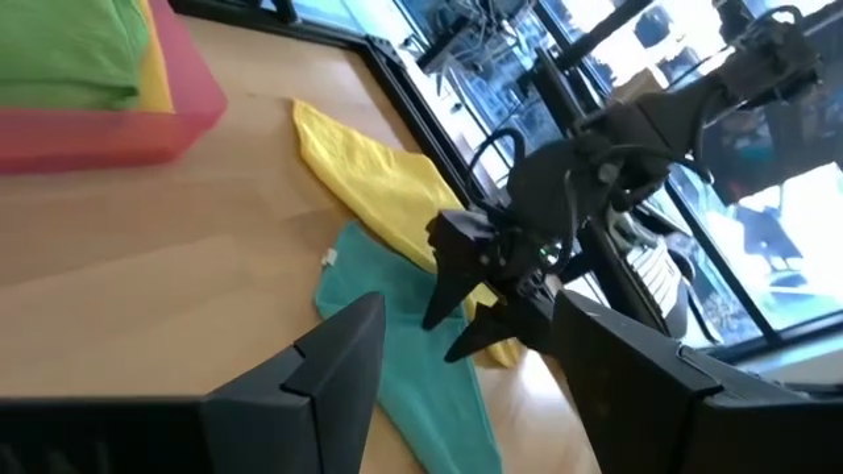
As seen in the frame, should the small white tag at (329, 258) be carried up or down to reach the bright green towel at (74, 41)? up
On the screen, which way vertically is the teal towel at (428, 395) from the small white tag at (329, 258)? Up or down? down
From the viewpoint of the camera, is the teal towel at (428, 395) to the right or left of the bright green towel at (74, 41)? right
To place the small white tag at (329, 258) at the bright green towel at (74, 41), which direction across the image would it travel, left or right? left
which direction in depth does the teal towel at (428, 395) travel to get to the bright green towel at (74, 41): farther from the camera or closer to it? closer
The small white tag at (329, 258) stays put; to reach it, must the bright green towel at (74, 41) move farther from the camera or closer to it? farther
